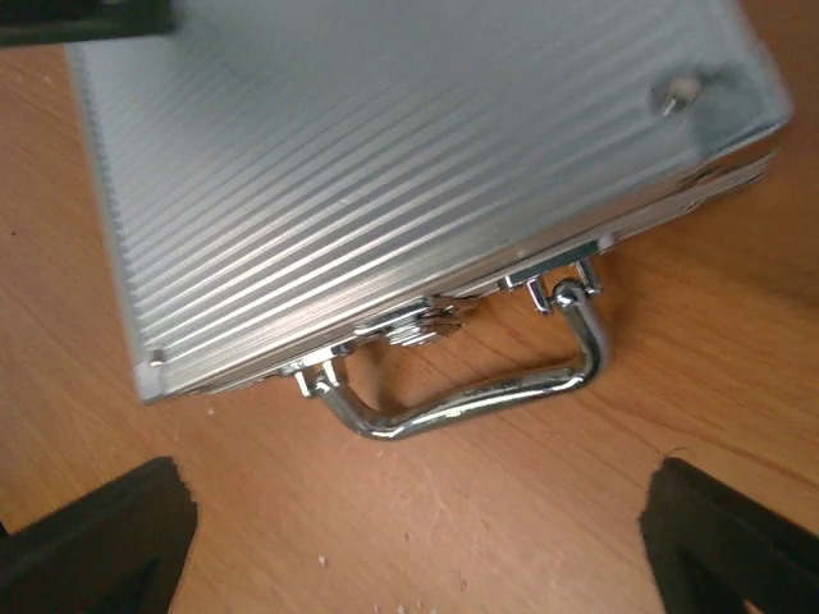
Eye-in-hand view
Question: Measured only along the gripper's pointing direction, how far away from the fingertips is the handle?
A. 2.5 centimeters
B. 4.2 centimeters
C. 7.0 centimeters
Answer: C

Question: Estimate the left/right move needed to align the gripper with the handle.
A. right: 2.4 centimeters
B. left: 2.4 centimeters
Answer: A

